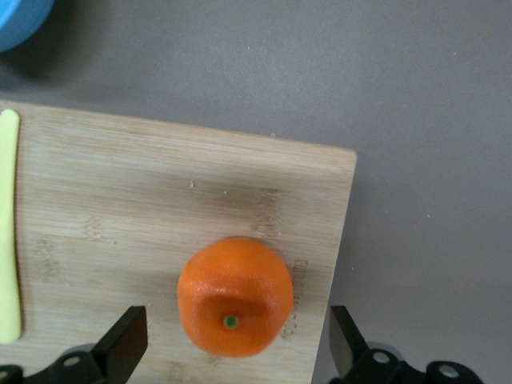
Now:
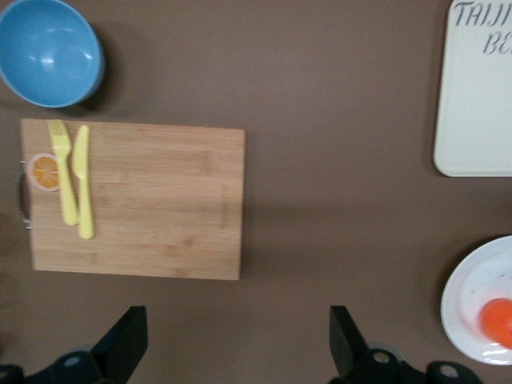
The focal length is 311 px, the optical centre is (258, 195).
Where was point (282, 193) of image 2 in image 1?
[403, 278]
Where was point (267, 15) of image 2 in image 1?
out of view
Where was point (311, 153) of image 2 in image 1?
[474, 207]
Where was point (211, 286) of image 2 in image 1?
out of view
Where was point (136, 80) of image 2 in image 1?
[133, 21]
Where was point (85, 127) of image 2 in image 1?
[12, 115]
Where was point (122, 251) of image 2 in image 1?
hidden
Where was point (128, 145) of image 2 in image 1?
[105, 161]
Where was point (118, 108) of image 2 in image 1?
[91, 79]
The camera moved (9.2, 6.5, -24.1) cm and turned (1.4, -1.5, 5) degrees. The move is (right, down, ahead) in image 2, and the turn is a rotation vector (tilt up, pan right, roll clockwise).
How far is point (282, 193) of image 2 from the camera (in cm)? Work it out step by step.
In image 1: (403, 278)
Lens distortion: small
Corrected for the turn = (403, 278) rotated by (-1.4, 1.5, -5) degrees = (421, 274)
Shift in x = 421 - 282 = 139 px
Pixels from centre = 421 - 258 = 163 px
Depth = (focal length * move right - pixels from centre * move ahead) / shift = (311 * 9.2 - 163 * (-24.1)) / 139 = (2861.2 - (-3928.3)) / 139 = 6789.5 / 139 = 48.8 cm
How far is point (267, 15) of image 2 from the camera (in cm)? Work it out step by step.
In image 1: out of view, so can't triangulate
Depth: about 43.8 cm
